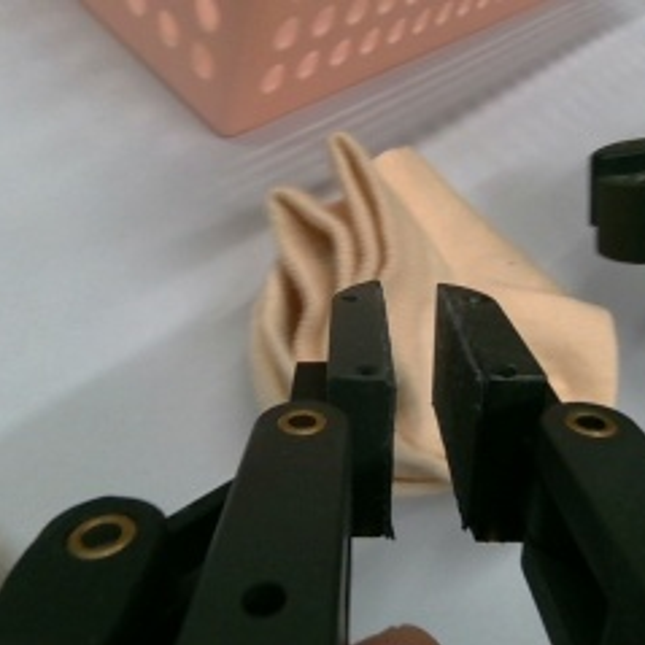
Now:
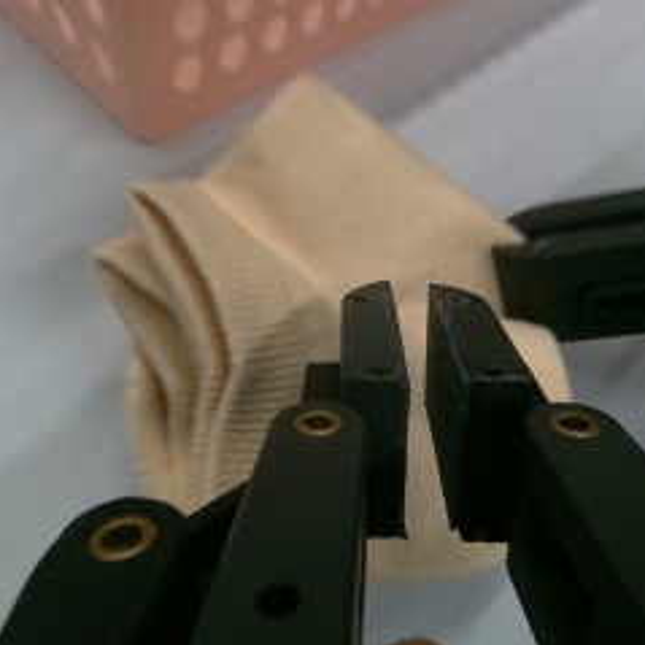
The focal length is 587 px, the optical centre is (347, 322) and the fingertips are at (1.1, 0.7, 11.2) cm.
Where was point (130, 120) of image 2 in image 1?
[216, 115]
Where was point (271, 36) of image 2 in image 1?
[338, 53]
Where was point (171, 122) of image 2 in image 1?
[251, 121]
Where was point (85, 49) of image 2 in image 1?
[183, 51]
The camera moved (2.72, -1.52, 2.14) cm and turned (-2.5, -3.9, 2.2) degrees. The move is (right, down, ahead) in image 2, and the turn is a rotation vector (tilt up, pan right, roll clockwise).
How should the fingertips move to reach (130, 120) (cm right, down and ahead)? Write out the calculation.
Match in image 1: (216, 115)
Lens distortion: small
Corrected for the turn = (216, 115) rotated by (2.5, 3.9, -2.2) degrees = (247, 93)
Parallax in x = 247 - 130 = 117 px
Pixels from centre = 247 - 347 = -100 px
Depth = (focal length * move right - pixels from centre * move ahead) / parallax = (587 * 2.72 - (-100) * 2.14) / 117 = (1596.64 - (-214)) / 117 = 1810.64 / 117 = 15.5 cm
Right of the camera = (x - centre x) * depth / focal length = (130 - 347) * 15.5 / 587 = -5.7 cm
Down from the camera = (y - centre y) * depth / focal length = (120 - 322) * 15.5 / 587 = -5.3 cm
Offset = (right, down, depth) - fingertips = (-5.7, -5.3, 15.5) - (1.1, 0.7, 11.2) = (-6.8, -6.0, 4.3) cm
Between the fingers? no
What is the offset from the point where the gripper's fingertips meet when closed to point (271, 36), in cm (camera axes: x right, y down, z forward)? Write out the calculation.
Match in image 1: (338, 53)
Lens distortion: small
Corrected for the turn = (338, 53) rotated by (2.5, 3.9, -2.2) degrees = (367, 21)
Parallax in x = 367 - 271 = 96 px
Pixels from centre = 367 - 347 = 20 px
Depth = (focal length * move right - pixels from centre * move ahead) / parallax = (587 * 2.72 - 20 * 2.14) / 96 = (1596.64 - 42.8) / 96 = 1553.84 / 96 = 16.2 cm
Right of the camera = (x - centre x) * depth / focal length = (271 - 347) * 16.2 / 587 = -2.1 cm
Down from the camera = (y - centre y) * depth / focal length = (36 - 322) * 16.2 / 587 = -7.9 cm
Offset = (right, down, depth) - fingertips = (-2.1, -7.9, 16.2) - (1.1, 0.7, 11.2) = (-3.2, -8.6, 5.0) cm
Between the fingers? no
